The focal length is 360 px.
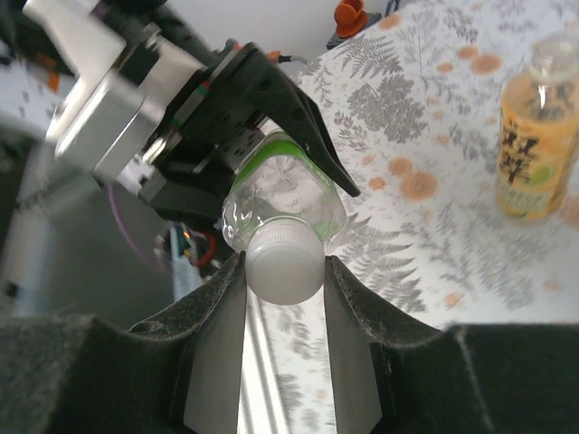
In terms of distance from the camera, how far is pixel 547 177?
1.012ft

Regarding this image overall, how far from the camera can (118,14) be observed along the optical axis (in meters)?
0.197

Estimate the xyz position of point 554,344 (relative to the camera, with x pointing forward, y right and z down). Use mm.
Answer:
(33, 24, 12)

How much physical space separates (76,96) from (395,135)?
45.7 cm

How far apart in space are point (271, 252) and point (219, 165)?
0.416 ft

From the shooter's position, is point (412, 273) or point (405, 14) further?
point (405, 14)

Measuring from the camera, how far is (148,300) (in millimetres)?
566

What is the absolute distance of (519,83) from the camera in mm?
270

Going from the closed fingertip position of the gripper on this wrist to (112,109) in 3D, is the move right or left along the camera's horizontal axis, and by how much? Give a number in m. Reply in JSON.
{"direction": "left", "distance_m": 0.065}

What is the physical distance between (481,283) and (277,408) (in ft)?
0.873

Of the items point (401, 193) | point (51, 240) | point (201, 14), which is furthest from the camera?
point (51, 240)

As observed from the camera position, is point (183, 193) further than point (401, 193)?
No

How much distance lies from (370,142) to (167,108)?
0.396 metres

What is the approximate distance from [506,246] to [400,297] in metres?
0.127

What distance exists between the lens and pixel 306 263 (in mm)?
139

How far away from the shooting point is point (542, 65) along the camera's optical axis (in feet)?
0.800

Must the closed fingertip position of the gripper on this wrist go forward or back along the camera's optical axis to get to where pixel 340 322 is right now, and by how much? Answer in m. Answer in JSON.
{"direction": "back", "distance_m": 0.051}

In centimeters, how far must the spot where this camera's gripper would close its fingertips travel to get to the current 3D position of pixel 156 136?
10.6

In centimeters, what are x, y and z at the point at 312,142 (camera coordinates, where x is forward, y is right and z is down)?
(21.8, 1.3, -4.5)

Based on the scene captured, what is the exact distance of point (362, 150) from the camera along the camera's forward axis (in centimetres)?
53.3

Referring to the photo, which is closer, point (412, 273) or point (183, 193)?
point (183, 193)

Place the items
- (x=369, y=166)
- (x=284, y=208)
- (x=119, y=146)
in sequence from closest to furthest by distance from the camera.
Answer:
(x=119, y=146)
(x=284, y=208)
(x=369, y=166)

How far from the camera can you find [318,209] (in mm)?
179

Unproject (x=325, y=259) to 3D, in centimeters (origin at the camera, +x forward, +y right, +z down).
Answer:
(14.4, 1.4, 1.8)

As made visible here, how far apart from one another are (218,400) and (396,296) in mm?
358

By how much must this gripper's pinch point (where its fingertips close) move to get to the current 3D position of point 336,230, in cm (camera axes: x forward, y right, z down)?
(4.4, 2.6, -1.1)

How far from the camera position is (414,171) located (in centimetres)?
47.9
